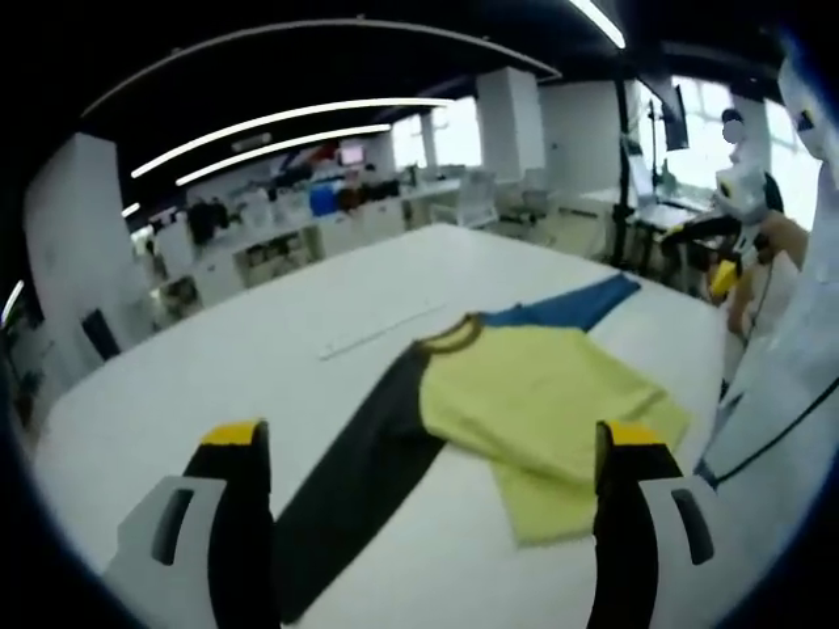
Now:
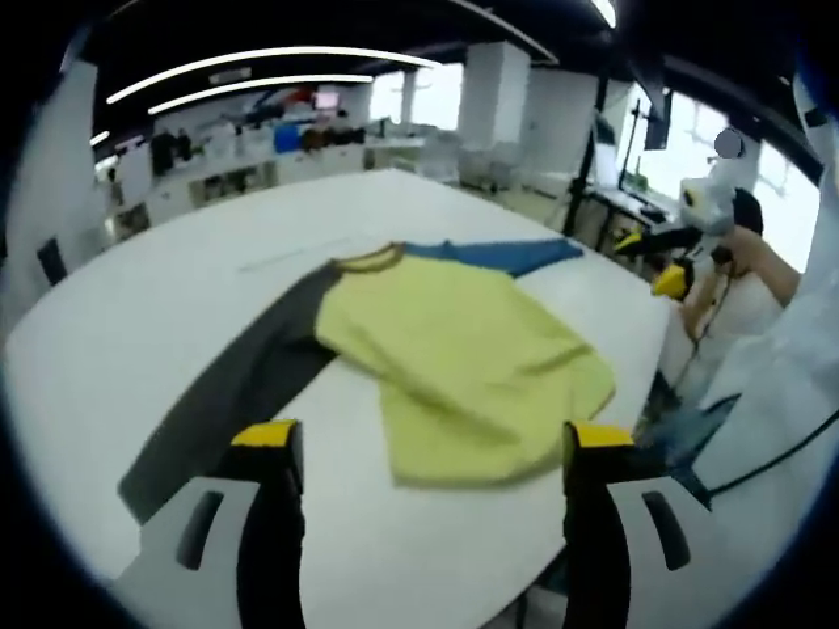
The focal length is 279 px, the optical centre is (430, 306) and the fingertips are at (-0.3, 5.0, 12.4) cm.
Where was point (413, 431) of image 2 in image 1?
[533, 502]
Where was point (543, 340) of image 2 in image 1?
[623, 393]
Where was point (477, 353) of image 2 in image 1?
[570, 418]
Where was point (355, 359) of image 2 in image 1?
[465, 444]
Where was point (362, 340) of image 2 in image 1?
[468, 423]
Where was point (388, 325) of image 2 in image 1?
[488, 405]
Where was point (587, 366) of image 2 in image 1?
[664, 410]
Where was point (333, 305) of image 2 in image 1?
[431, 392]
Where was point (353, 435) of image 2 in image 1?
[476, 513]
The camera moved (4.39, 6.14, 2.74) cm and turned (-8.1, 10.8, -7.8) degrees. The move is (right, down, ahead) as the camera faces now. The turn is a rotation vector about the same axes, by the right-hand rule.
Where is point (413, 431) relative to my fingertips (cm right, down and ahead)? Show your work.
Same point in image 1: (533, 502)
Lens distortion: too large to triangulate
Depth ≈ 22.8 cm
Right of the camera ≈ -1.4 cm
Down from the camera ≈ 11.0 cm
From the fingertips = (right, down, depth) − fingertips = (-1.4, 11.0, 22.8) − (-0.3, 5.0, 12.4) = (-1.1, 6.0, 10.4) cm
Would closing now pinch that exact spot? no
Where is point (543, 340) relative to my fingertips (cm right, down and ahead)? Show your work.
Same point in image 1: (623, 393)
Lens distortion: too large to triangulate
Depth ≈ 33.8 cm
Right of the camera ≈ 14.6 cm
Down from the camera ≈ 4.3 cm
From the fingertips = (right, down, depth) − fingertips = (14.6, 4.3, 33.8) − (-0.3, 5.0, 12.4) = (14.9, -0.7, 21.4) cm
Would closing now pinch that exact spot? no
